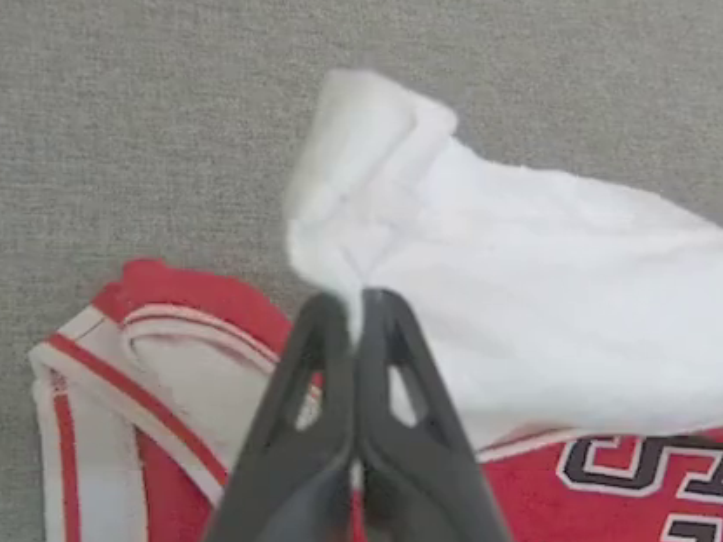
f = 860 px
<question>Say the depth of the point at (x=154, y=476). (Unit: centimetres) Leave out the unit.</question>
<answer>22.4</answer>
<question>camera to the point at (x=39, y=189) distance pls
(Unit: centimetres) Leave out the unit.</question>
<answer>23.6</answer>
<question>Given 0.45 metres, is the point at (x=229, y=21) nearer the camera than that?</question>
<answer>yes</answer>
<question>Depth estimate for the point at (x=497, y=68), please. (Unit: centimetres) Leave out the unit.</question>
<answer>31.2</answer>
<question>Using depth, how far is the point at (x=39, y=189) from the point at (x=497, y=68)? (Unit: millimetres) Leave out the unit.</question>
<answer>168</answer>
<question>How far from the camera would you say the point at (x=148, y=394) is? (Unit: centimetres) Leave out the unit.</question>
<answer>22.3</answer>
